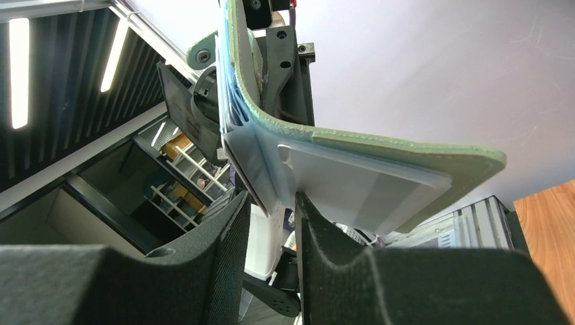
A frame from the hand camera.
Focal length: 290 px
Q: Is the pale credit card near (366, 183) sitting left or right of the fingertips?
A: right
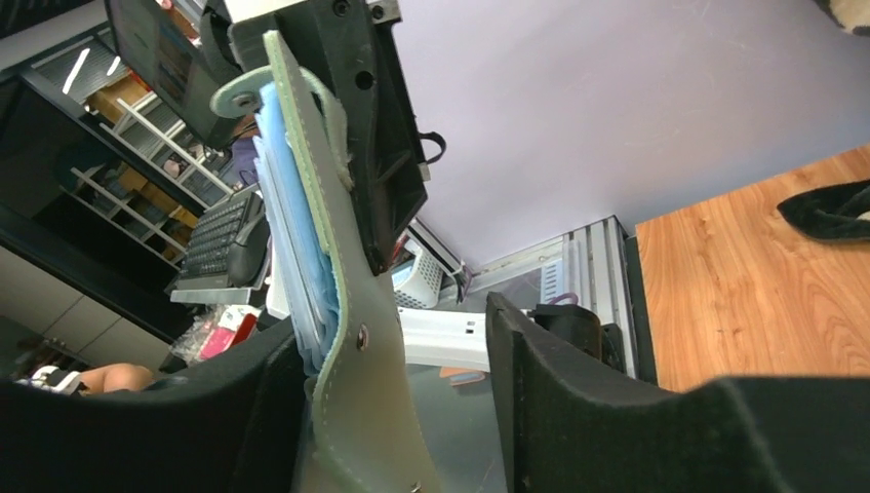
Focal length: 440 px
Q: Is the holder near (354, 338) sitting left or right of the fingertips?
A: left
